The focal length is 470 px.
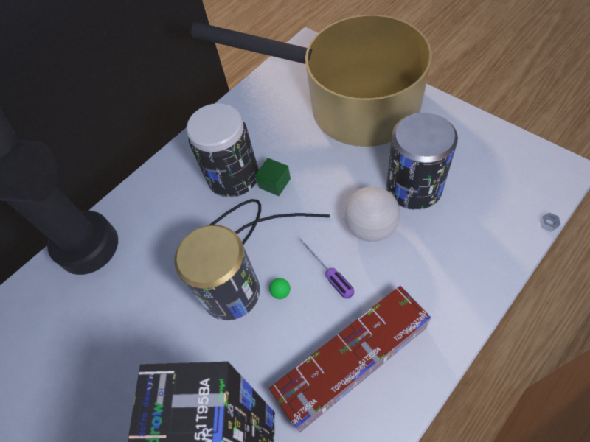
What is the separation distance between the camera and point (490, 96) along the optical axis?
6.119 ft

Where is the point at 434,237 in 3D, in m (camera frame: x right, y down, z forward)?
(0.177, 0.021, 0.588)

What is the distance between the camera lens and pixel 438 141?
52.6 centimetres

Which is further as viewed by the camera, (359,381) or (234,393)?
(359,381)

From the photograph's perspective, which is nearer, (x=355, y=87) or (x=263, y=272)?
(x=263, y=272)

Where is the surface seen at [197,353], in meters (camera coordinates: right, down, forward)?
(-0.114, 0.155, 0.544)

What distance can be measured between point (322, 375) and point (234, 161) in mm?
277

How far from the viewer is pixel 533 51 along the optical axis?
196.6 centimetres

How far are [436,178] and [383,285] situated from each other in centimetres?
14.2

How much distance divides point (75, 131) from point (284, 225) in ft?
1.88

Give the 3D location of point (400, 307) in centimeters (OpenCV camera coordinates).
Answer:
(11.5, 9.4, 50.5)

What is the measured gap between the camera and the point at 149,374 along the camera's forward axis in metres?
0.31

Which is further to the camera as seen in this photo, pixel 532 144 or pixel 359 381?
pixel 532 144

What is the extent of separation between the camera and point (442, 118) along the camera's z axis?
0.54 m

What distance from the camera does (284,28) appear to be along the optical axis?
2217mm

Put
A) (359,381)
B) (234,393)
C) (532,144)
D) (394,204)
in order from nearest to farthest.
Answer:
(234,393), (359,381), (394,204), (532,144)

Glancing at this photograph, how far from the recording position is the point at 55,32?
0.81 metres

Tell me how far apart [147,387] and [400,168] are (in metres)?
0.37

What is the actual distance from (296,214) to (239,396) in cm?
31.7

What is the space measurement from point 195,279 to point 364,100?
310 mm

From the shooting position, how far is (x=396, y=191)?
594 mm

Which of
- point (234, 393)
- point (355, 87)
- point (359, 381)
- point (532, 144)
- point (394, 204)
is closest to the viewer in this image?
point (234, 393)

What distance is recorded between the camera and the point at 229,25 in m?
2.27
